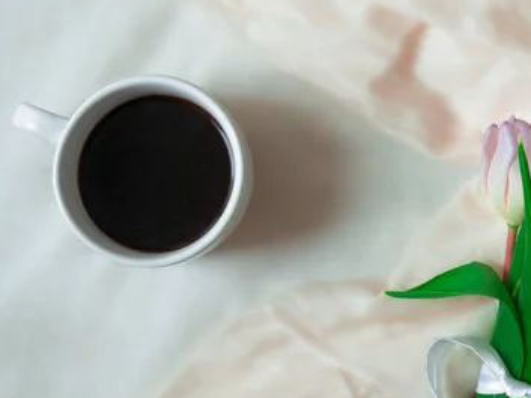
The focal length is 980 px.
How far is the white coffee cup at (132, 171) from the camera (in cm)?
63.6
